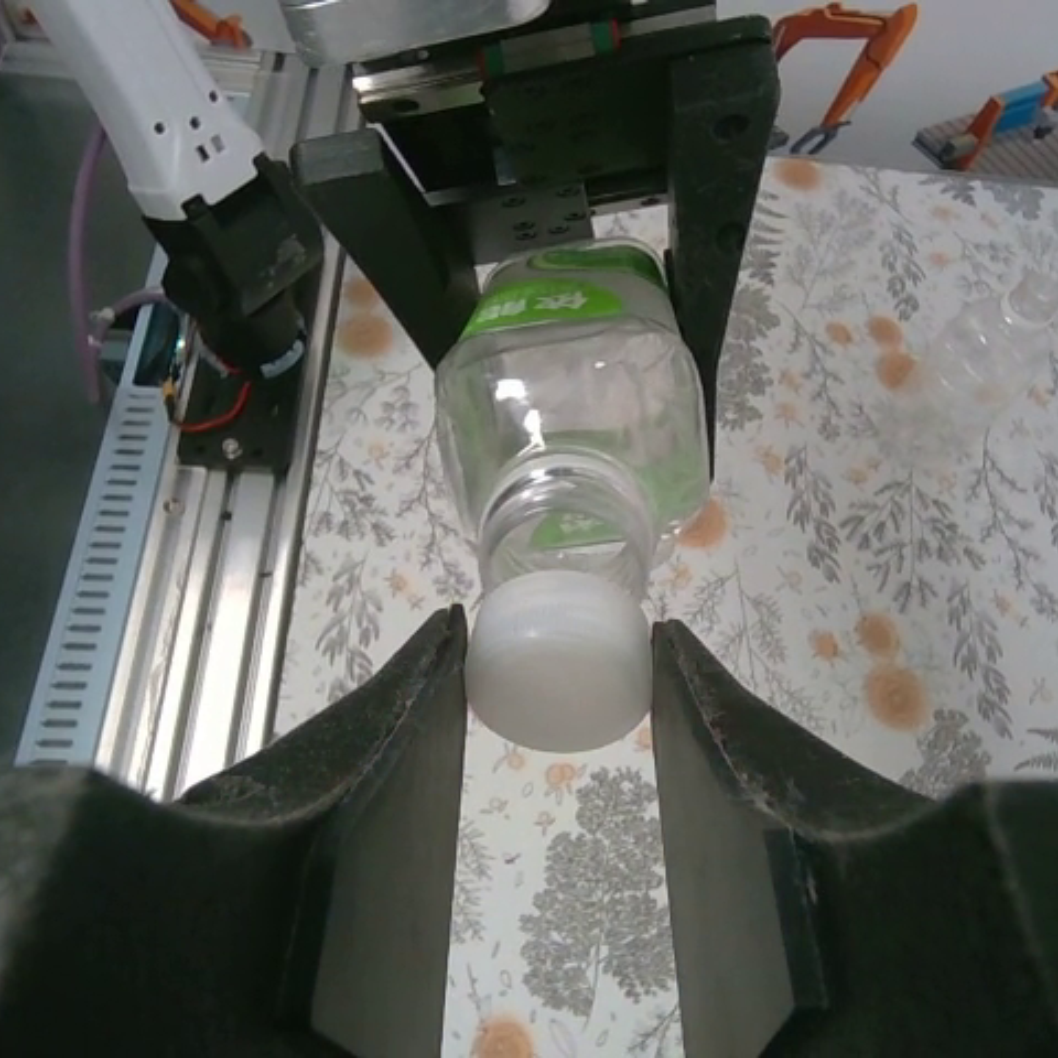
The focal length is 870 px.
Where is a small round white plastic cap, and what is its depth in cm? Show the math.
Pixel: (560, 649)
Opposite edges: (558, 571), (558, 750)
Span in the image = 750 - 571 = 179 px
Actual span ≈ 3.2 cm
Depth = focal length × actual span / span in the image = 870 × 3.2 / 179 = 15.6 cm
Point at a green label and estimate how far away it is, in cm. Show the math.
Pixel: (541, 298)
Opposite edges: (476, 311), (609, 293)
Span in the image = √((609 - 476)² + (311 - 293)²) = 134 px
Actual span ≈ 3.1 cm
Depth = focal length × actual span / span in the image = 870 × 3.1 / 134 = 20.1 cm
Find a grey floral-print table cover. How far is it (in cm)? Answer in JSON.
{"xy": [1041, 605], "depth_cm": 59.4}
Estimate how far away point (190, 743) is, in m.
0.48
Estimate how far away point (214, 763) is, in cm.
48.1
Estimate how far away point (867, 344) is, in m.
0.68
